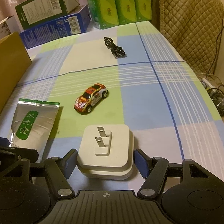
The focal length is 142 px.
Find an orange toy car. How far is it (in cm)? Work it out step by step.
Pixel: (91, 98)
Edges: (77, 111), (104, 85)
Apparent span = sqrt((104 - 77)^2 + (111 - 85)^2) = 37 px
True span: about 6.5 cm
Distance = focal length * true span / apparent span = 142 * 6.5 / 37 = 24.9 cm
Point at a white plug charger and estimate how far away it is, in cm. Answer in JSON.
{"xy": [106, 144], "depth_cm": 13.5}
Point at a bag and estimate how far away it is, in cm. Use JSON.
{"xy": [32, 125], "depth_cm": 19.4}
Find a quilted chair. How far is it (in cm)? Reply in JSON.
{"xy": [191, 25], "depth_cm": 50.2}
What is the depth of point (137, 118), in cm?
21.1
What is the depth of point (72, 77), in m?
0.305
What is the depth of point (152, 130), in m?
0.194
